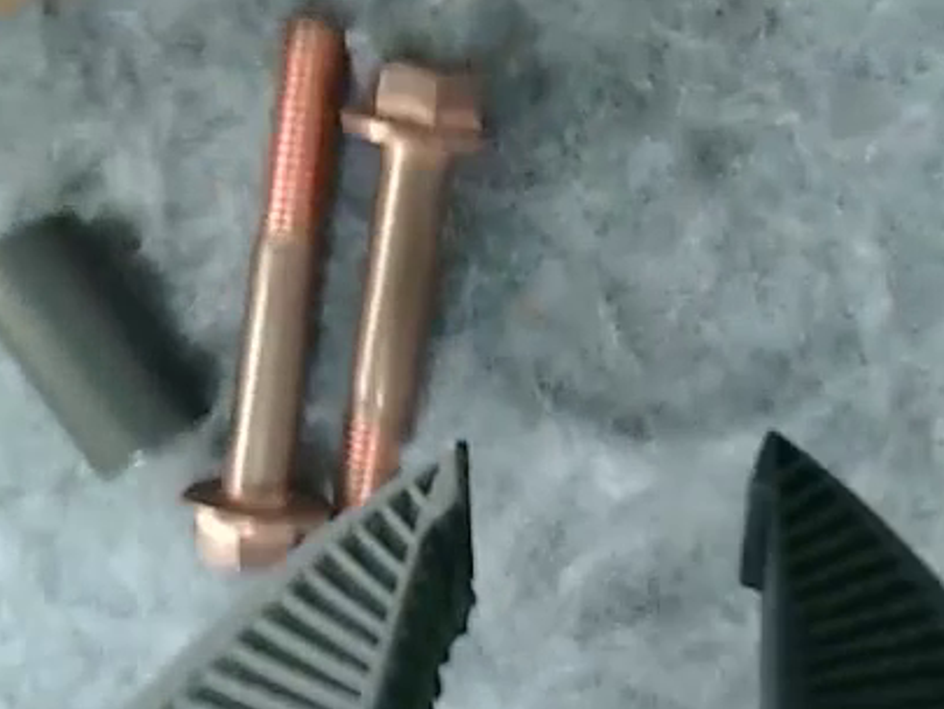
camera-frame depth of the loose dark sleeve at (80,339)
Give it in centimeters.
14.5 centimeters
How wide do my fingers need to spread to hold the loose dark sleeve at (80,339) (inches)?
0.9 inches
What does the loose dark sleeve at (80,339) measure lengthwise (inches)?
1.4 inches
